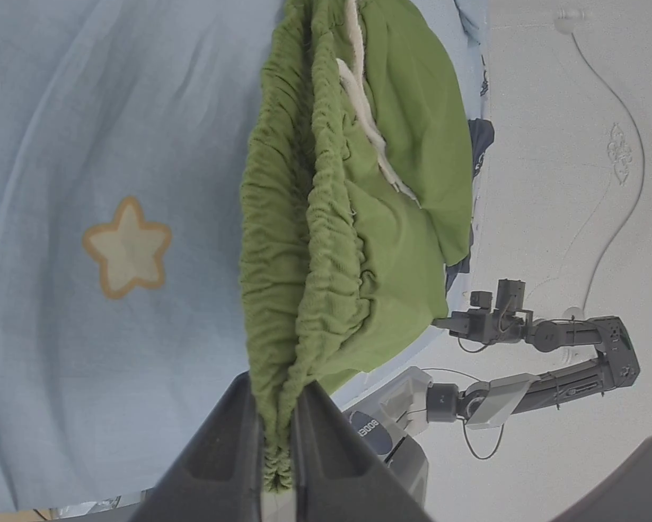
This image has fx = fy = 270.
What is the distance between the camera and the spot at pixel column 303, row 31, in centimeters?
Around 11.7 cm
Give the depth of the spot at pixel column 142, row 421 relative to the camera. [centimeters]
Around 10.4 cm
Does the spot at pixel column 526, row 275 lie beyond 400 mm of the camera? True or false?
True
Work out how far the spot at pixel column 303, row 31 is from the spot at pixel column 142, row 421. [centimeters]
Around 21.7 cm
